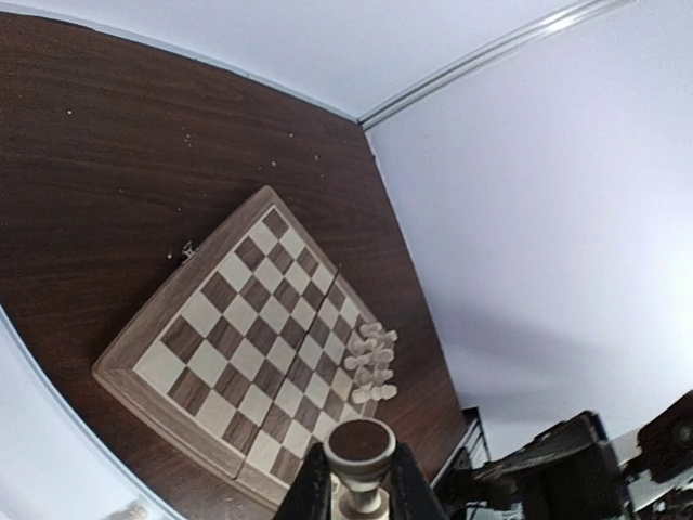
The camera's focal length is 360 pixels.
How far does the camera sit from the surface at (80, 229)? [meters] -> Its depth is about 0.243 meters.
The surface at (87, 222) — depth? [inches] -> I'd estimate 9.9 inches.
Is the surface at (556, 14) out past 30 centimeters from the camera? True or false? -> true
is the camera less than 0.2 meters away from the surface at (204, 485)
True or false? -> false
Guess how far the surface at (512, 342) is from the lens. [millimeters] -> The depth is 690 millimeters.
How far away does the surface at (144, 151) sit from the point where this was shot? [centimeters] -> Around 31.8 centimeters.
